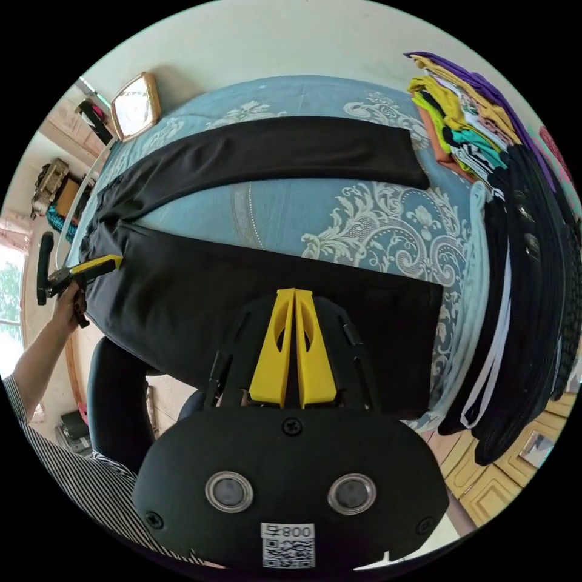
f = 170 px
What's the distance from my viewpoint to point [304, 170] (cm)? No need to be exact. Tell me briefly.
Roughly 25 centimeters from the viewpoint.

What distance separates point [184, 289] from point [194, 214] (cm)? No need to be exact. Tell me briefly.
Best guess: 15 centimeters.

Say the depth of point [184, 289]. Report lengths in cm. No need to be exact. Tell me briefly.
Approximately 24 centimeters.

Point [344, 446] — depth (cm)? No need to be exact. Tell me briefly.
4 centimeters from the camera.

